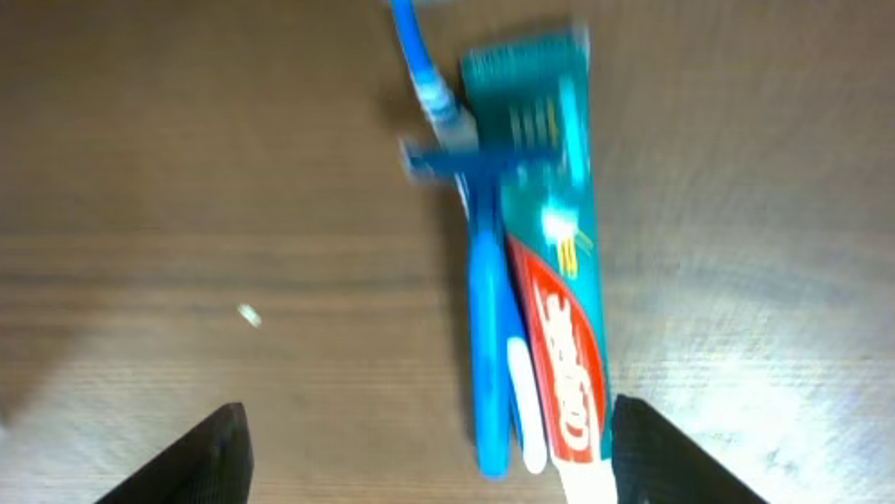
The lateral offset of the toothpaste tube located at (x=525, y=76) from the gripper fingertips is 3.0 centimetres right.
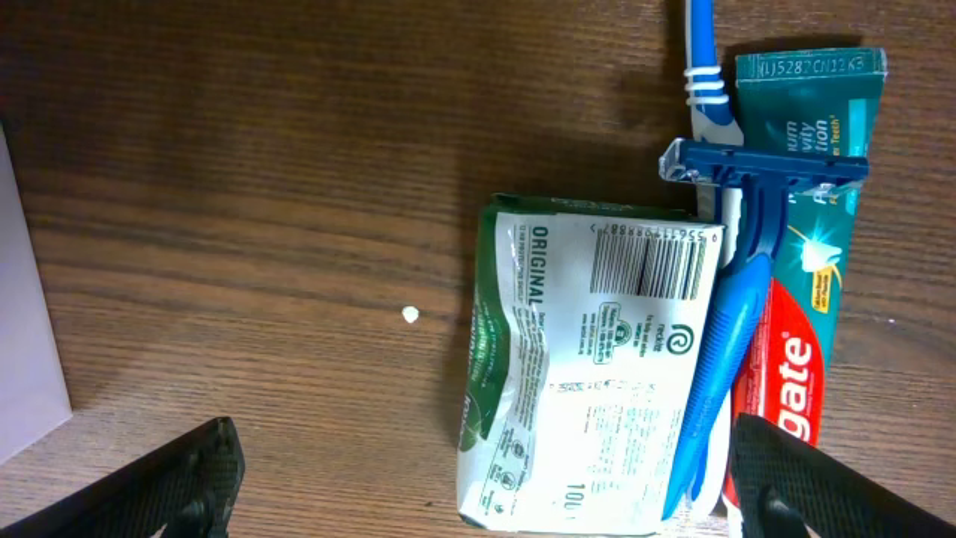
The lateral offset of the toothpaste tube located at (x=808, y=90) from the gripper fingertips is 8.2 centimetres right.
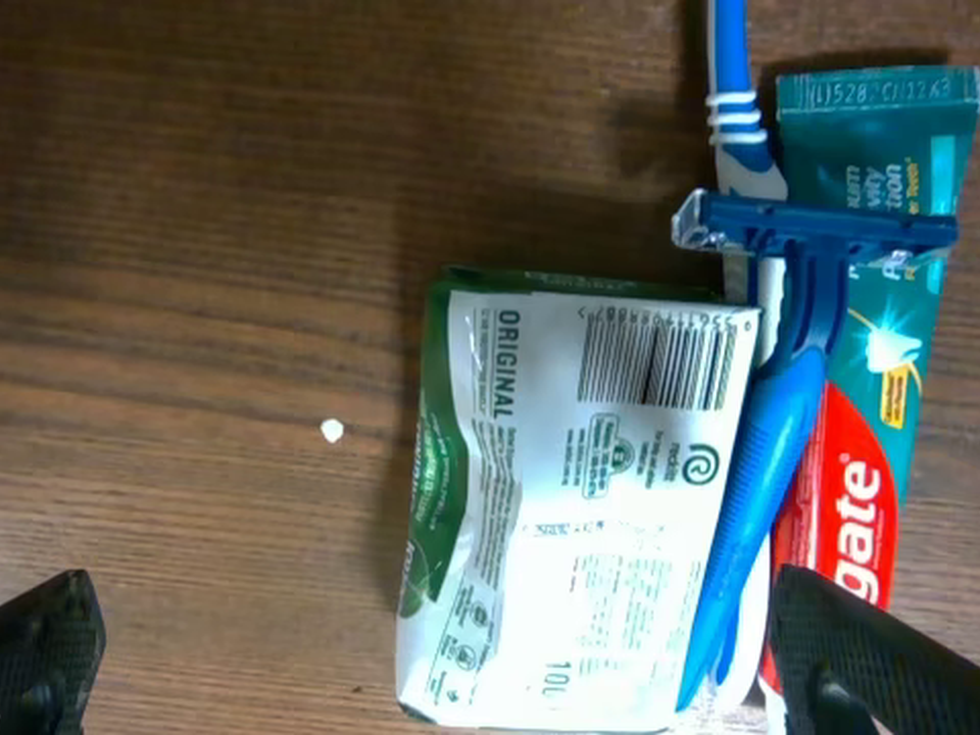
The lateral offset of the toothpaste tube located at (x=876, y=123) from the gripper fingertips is 8.3 centimetres right.
